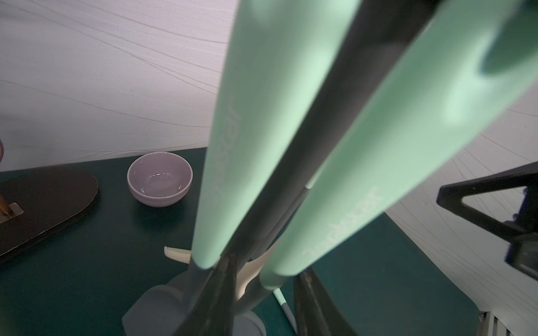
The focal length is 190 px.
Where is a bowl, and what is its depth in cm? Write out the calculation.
Location: (159, 173)
Endpoints: (159, 151), (159, 207)
Apparent span = 207 − 151 = 56 px
Actual span ≈ 11.7 cm
Depth = focal length × actual span ÷ apparent span = 190 × 11.7 ÷ 56 = 39.7 cm
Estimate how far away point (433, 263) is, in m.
0.576
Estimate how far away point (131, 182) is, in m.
0.348
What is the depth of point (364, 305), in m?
0.408
